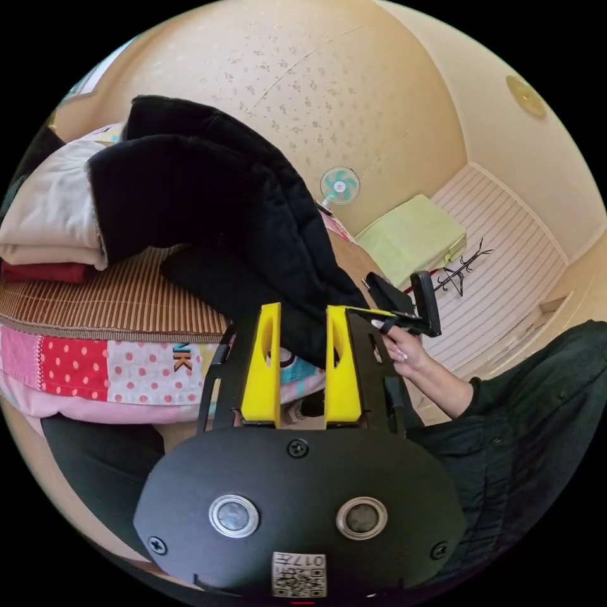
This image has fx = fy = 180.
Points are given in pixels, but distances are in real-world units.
Q1. Quick check: how far is point (344, 418) from point (168, 402)? Tell me briefly.
A1. Straight-line distance, point (344, 418) to point (168, 402): 0.209 metres.

Q2. Which one is more distant from the lens: point (168, 402) or point (232, 401)? Answer in a sentence.
A2. Comparing how far point (168, 402) and point (232, 401) are from the camera, the farther is point (168, 402).

Q3. Point (344, 418) and point (194, 406): which is further from the camera? Answer in a sentence.
A3. Seen from the camera, of point (344, 418) and point (194, 406) the further one is point (194, 406).

Q4. Say the depth of point (152, 373). Answer in a sentence.
A4. Looking through the camera, point (152, 373) is about 0.155 metres away.

Q5. What depth does the camera see point (398, 229) at? Answer in a sentence.
A5. The camera sees point (398, 229) at a depth of 1.731 metres.

Q6. camera to point (351, 153) distance pls
Answer in a sentence.
A6. The distance from the camera to point (351, 153) is 1.139 metres.

Q7. Between point (152, 373) and point (232, 401), how far is it? Answer in a sentence.
A7. The distance separating point (232, 401) and point (152, 373) is roughly 0.180 metres.

